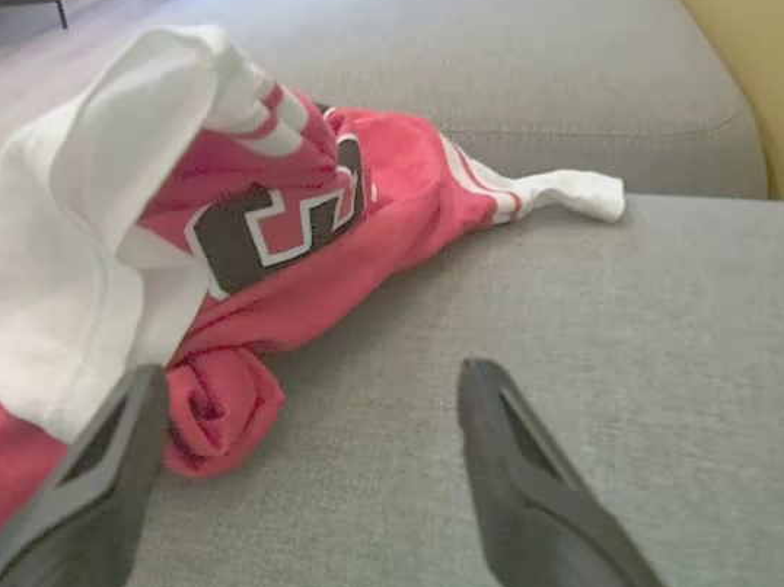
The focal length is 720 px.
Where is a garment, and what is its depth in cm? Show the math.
Pixel: (200, 209)
Opposite edges: (18, 133), (235, 465)
Apparent size = sqrt((235 - 18)^2 + (465 - 133)^2) = 397 px
True size: about 9.7 cm
Depth = focal length * true size / apparent size = 720 * 9.7 / 397 = 17.6 cm
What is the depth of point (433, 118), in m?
0.518
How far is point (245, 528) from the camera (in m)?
0.184
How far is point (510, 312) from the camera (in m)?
0.248
